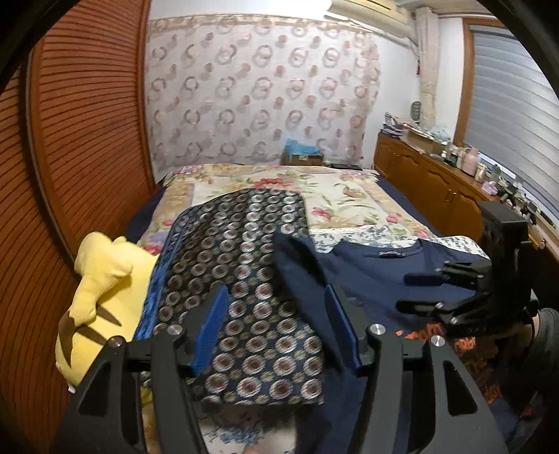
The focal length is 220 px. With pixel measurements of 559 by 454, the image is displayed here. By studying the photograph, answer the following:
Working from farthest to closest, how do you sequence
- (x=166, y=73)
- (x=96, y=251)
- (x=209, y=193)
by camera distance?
(x=166, y=73), (x=209, y=193), (x=96, y=251)

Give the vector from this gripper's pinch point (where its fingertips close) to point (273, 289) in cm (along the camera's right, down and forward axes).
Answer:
(-0.4, 2.0, 7.0)

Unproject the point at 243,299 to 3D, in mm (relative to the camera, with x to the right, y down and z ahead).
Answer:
(-32, 63, 193)

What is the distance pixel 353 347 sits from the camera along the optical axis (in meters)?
0.068

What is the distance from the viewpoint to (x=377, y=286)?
0.291 meters

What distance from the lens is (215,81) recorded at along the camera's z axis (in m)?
1.476

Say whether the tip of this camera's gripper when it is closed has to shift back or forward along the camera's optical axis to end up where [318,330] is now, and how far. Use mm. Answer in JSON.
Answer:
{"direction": "forward", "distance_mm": 38}

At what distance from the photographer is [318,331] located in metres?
0.168

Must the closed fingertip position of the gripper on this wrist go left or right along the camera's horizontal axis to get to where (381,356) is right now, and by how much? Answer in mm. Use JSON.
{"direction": "right", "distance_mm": 35}

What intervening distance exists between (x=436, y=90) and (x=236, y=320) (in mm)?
2524

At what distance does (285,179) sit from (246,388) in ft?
4.011

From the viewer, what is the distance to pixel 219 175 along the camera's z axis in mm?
1222

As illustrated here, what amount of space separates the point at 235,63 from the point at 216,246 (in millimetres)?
1911

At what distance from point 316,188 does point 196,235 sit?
1032mm

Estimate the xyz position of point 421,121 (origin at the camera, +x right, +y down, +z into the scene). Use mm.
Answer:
(1465, -1130, 1607)

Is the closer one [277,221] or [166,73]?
[277,221]

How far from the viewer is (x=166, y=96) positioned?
4.729ft

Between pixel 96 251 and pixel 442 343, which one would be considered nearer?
pixel 442 343

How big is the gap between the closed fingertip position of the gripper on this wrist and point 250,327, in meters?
0.068

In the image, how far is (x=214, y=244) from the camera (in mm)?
243

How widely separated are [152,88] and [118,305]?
75.90 inches

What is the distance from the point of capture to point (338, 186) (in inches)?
49.10

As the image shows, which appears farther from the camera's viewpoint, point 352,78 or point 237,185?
point 352,78

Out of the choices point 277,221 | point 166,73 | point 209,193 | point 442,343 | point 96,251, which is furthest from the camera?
point 166,73

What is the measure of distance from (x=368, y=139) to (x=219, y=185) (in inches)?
69.45

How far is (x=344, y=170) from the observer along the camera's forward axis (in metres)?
1.458

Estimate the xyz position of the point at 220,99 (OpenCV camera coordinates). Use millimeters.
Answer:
(-503, -1172, 1593)
